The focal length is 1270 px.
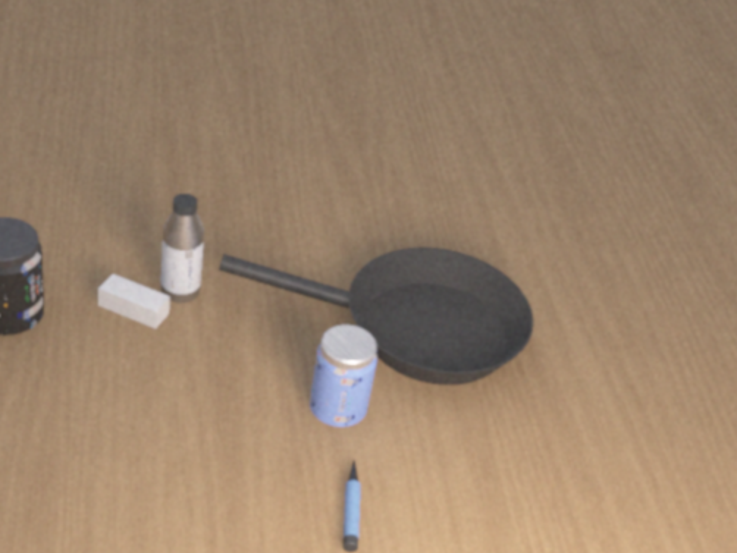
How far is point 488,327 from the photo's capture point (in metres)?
1.667

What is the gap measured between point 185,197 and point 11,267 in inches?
8.92

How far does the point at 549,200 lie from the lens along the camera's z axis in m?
1.914

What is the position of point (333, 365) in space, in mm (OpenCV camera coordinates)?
(-39, 102, 1438)

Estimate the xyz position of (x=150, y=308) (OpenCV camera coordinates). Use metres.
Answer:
(-0.270, 0.040, 1.570)

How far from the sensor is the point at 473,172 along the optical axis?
6.371 ft

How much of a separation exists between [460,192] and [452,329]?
0.311 meters

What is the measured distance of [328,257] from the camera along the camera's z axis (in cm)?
173.8

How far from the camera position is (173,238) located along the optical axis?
5.125 feet

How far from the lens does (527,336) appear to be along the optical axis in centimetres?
160.4

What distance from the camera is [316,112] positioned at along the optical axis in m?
2.009

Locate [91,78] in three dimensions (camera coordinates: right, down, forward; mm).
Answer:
(-435, -311, 1994)

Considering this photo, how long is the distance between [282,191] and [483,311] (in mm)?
358

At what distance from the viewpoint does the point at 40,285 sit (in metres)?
1.527

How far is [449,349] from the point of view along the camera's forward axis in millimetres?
1624
